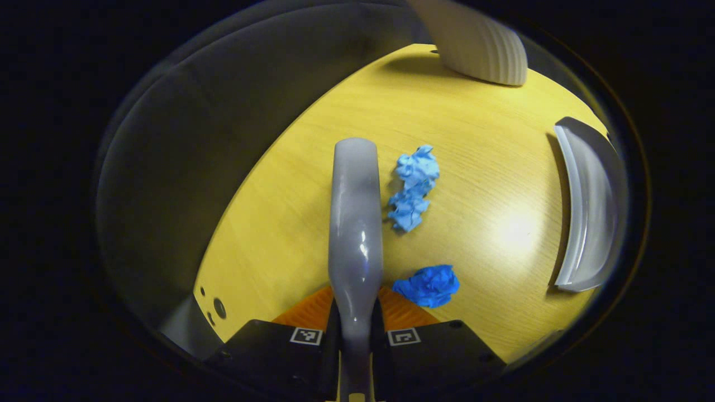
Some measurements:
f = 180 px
Which has more distance from the camera: the table at (475, 167) or the spot at (507, 210)? Reply in plain English.
Of the spot at (507, 210) and the table at (475, 167), the one with the larger depth is the table at (475, 167).

What's the spatial distance between the broom at (355, 223) and the paper scraps at (414, 187) (centimetres)? Reply in plain English.
Between the broom at (355, 223) and the paper scraps at (414, 187), the distance is 6.1 centimeters.

Out of the spot at (445, 116) and the broom at (355, 223), which one is the farther away? Reply in plain English.
Between the broom at (355, 223) and the spot at (445, 116), the one that lies farther from the camera is the spot at (445, 116).

am i right that the paper scraps at (414, 187) is further from camera than the spot at (320, 201)
(yes/no)
No.

Which has the lower depth value, the spot at (231, 236) or the spot at (328, 86)? Reply in plain English.
Of the spot at (231, 236) and the spot at (328, 86), the camera is closer to the spot at (231, 236).

Along the viewing direction, how far away is the spot at (498, 244) (centimetres)? Reply in plain English.
Looking through the camera, the spot at (498, 244) is about 10.7 centimeters away.

the depth at the spot at (490, 267) (centimetres)? Reply in plain English.
The distance between the lens and the spot at (490, 267) is 10.3 centimeters.

